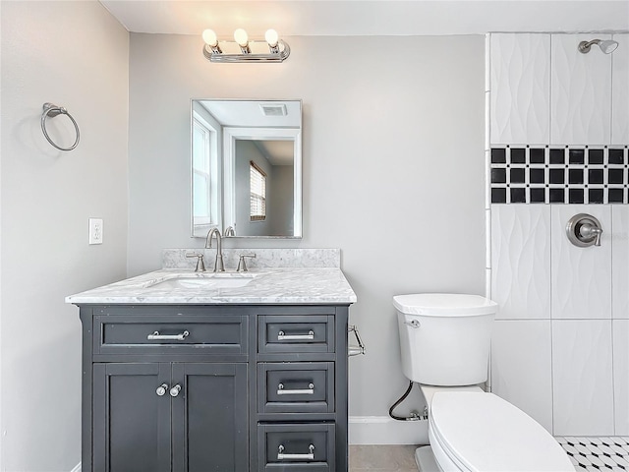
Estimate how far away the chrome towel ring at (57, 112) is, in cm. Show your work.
Edges: (43, 104), (75, 148)
Actual size ≈ 19.7 cm
Apparent size = √((75 - 43)² + (148 - 104)²) = 54 px
Focal length ≈ 380 px
Depth = focal length · actual size / apparent size = 380 · 19.7 / 54 = 138.6 cm
